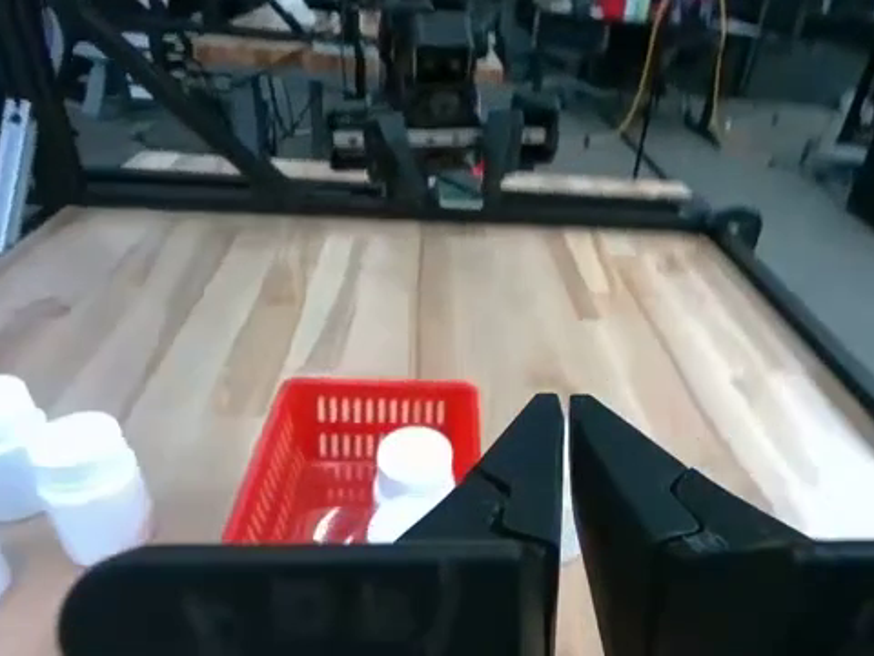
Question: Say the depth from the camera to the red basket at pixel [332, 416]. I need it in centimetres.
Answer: ~35.5 cm

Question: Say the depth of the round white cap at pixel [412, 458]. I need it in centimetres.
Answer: ~28.2 cm

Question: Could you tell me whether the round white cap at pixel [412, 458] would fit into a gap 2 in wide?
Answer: Yes

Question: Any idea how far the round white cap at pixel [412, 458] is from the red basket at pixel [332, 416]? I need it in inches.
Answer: ~3.7 in

